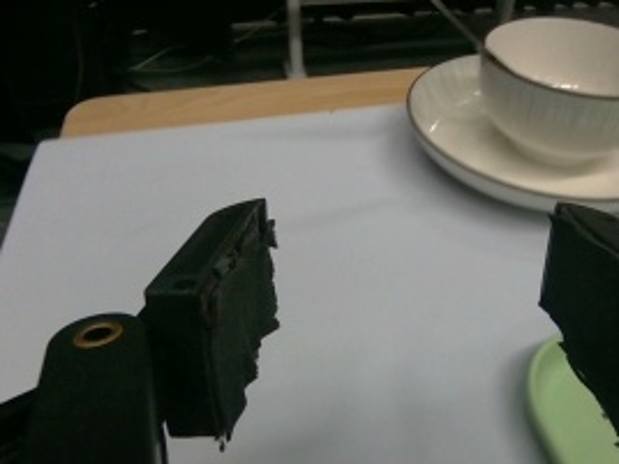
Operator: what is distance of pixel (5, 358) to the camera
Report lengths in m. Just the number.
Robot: 0.229
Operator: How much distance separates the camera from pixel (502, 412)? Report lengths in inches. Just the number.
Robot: 7.8
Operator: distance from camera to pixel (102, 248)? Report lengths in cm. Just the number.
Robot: 27.7
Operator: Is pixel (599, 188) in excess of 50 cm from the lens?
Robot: no
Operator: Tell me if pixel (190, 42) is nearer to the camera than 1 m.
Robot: no
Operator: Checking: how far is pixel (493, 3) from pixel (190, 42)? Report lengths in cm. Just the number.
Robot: 107.5
